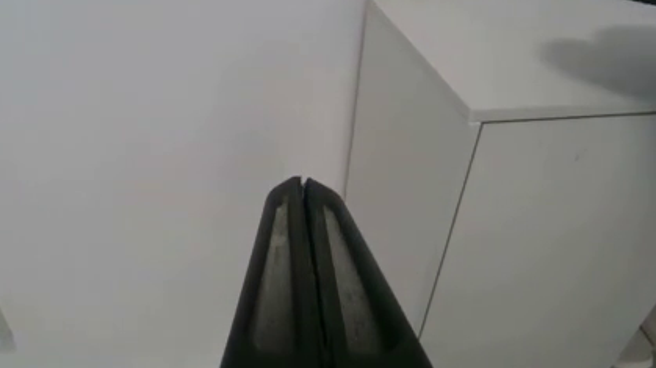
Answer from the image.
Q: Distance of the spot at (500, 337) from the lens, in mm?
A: Depth: 398 mm.
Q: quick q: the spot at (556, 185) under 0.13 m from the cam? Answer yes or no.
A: no
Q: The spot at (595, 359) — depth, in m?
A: I'd estimate 0.454 m.
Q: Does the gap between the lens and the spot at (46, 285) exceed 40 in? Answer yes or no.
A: no
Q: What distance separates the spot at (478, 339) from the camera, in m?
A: That's 0.392 m.
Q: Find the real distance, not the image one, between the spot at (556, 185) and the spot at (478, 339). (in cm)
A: Looks like 14.2 cm.
